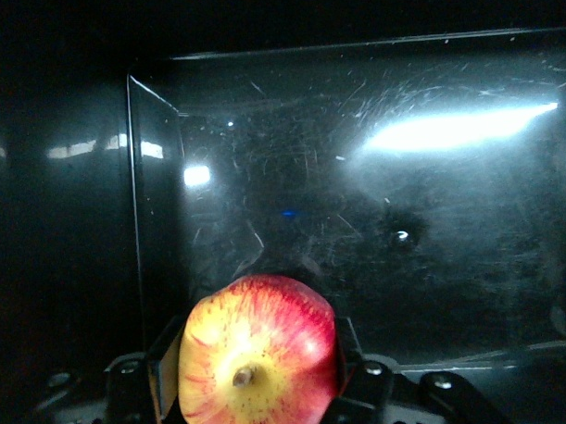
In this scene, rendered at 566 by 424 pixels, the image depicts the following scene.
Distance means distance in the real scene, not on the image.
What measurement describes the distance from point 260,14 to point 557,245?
0.194 metres

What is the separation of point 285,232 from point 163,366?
0.095 m

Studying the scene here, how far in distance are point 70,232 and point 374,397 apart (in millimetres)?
134

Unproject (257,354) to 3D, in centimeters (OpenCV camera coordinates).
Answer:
(-0.9, 5.1, 12.8)

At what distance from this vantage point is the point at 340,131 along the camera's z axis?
0.197 m

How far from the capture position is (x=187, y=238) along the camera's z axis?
20.3cm

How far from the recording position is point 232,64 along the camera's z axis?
0.200m

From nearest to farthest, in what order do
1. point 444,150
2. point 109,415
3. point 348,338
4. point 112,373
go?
point 109,415 < point 112,373 < point 348,338 < point 444,150

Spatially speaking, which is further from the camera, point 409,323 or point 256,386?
point 409,323

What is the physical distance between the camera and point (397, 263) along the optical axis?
0.641ft

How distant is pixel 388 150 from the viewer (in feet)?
0.640

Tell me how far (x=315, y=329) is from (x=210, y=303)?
0.135 ft

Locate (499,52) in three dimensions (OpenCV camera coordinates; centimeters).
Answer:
(11.7, -8.6, 19.2)

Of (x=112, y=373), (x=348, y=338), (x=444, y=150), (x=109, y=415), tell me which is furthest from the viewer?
(x=444, y=150)

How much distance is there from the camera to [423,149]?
7.63 inches

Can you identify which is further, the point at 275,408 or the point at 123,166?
the point at 123,166

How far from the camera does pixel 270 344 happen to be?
0.128 m

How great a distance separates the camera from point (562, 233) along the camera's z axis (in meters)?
0.190

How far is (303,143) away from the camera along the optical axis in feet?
0.650

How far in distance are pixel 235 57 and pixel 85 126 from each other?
87 millimetres

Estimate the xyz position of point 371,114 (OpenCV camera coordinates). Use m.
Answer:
(0.048, -0.053, 0.196)

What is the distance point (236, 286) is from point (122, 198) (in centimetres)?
9.3

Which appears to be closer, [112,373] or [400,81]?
[112,373]
